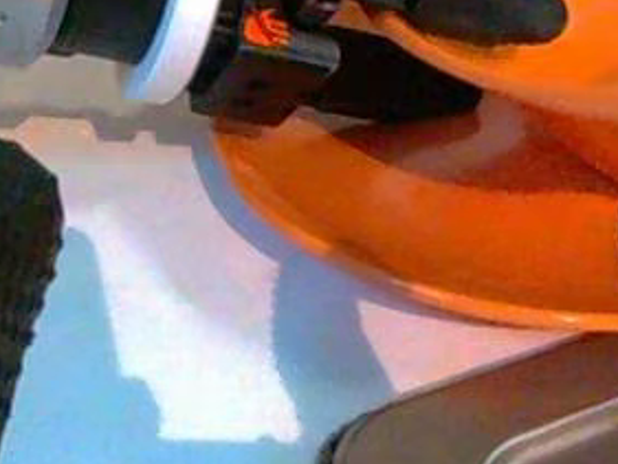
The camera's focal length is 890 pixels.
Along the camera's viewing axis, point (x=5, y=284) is 86 millimetres out.
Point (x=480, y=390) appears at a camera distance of 192 millimetres.
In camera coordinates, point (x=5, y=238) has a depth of 86 millimetres.
